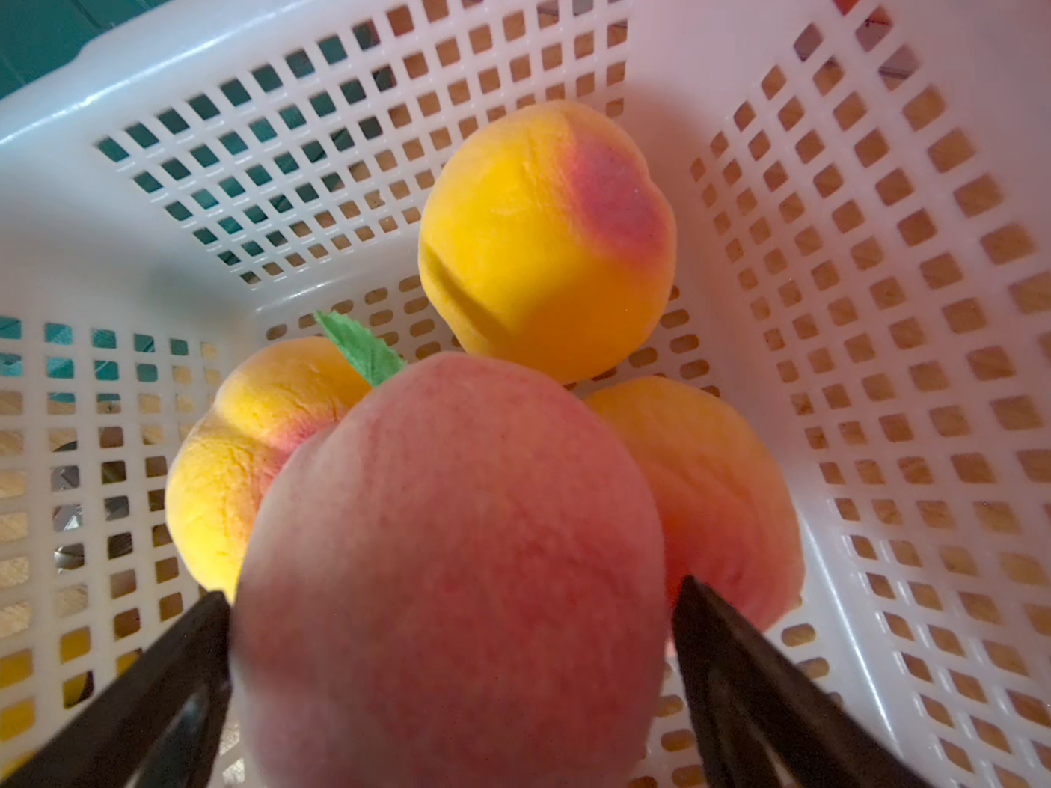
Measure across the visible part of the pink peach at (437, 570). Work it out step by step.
Real span: about 7.2 cm
Endpoints: (243, 570), (663, 570)
Span in the image = 663 - 243 = 420 px
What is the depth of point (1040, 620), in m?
0.11
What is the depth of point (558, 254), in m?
0.13
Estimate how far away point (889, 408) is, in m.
0.13
